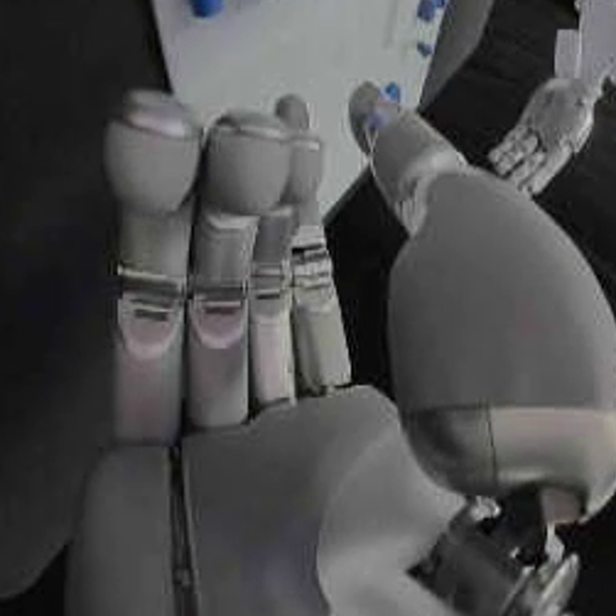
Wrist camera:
Calculate the distance from the surface at (185, 23) to the surface at (607, 217). Use centimeters. No need to be exact.
Answer:
156 cm
Work out how far the surface at (550, 13) is from the camera's viewpoint. Use centimeters. No need to be exact.
Answer:
156 cm
distance from camera to the surface at (465, 28)? Use centimeters. No need to be exact.
Answer:
46 cm
Depth of the surface at (607, 217) from the viewer? Use centimeters. No need to be exact.
Answer:
100 cm
